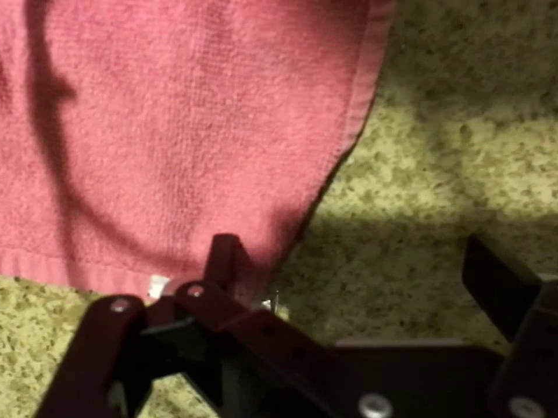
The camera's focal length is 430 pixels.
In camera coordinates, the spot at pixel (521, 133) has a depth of 16.0 centimeters.
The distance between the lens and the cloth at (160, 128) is 16.2 centimeters.
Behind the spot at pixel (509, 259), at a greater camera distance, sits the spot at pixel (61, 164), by 3.1 centimeters.
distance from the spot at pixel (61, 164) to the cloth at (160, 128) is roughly 4.3 centimeters
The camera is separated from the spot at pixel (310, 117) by 15.6 centimeters.
